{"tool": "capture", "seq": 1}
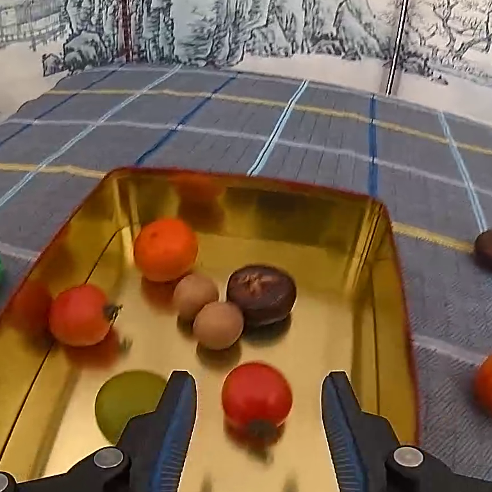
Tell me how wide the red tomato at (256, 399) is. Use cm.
3.0 cm
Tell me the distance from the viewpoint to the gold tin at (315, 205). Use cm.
23.9 cm
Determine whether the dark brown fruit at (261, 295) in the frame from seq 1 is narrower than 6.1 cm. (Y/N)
Y
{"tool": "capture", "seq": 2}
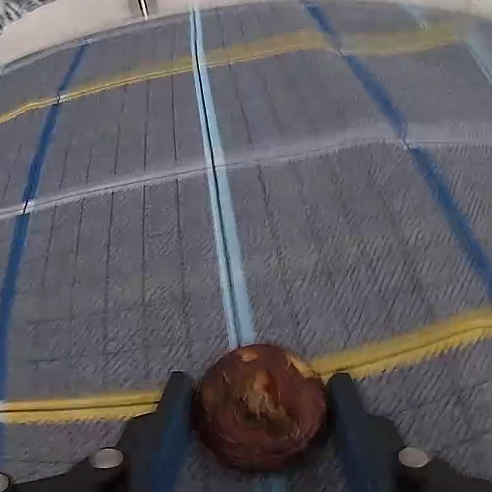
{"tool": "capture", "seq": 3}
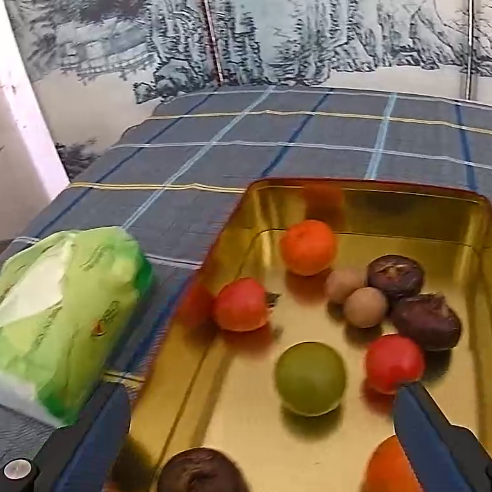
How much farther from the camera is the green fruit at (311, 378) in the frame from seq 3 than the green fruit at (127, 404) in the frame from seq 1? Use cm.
3.5 cm
